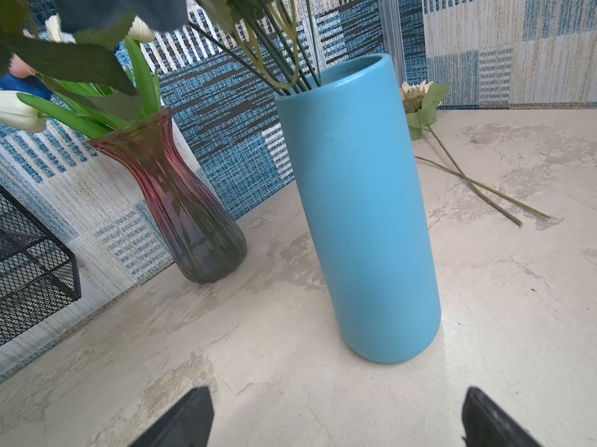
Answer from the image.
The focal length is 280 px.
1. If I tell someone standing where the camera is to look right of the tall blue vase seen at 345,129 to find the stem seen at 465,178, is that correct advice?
yes
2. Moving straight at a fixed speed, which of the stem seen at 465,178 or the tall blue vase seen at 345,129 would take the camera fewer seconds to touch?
the tall blue vase
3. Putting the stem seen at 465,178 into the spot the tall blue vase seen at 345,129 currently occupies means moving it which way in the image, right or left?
left
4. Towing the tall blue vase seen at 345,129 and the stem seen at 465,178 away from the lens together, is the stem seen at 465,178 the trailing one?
no
